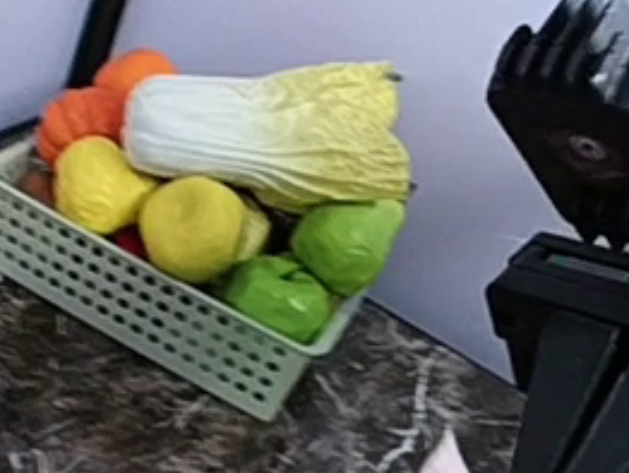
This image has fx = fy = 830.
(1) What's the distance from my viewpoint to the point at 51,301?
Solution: Around 0.617 meters.
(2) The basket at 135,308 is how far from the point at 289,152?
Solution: That's roughly 0.156 meters.
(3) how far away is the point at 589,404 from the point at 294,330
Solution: Estimated: 0.398 meters.
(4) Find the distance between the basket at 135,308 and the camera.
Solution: Close to 0.585 meters.
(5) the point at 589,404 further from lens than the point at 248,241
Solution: no
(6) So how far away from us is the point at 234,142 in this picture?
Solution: 0.564 meters or so.
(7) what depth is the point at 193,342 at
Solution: About 0.582 meters.
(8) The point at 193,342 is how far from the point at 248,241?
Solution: The distance is about 0.082 meters.
